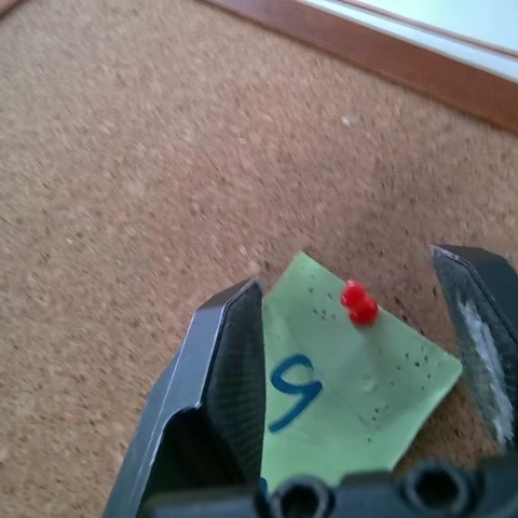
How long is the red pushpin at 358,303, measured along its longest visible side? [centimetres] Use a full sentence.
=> Tip to tip, the red pushpin at 358,303 measures about 1.3cm.
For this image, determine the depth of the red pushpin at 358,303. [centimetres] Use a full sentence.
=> The depth of the red pushpin at 358,303 is 11.4cm.
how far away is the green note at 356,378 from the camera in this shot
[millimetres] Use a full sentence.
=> From the lens, the green note at 356,378 is about 115mm away.
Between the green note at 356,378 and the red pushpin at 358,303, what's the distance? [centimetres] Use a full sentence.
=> The estimated distance from the red pushpin at 358,303 to the green note at 356,378 is 2.0cm.
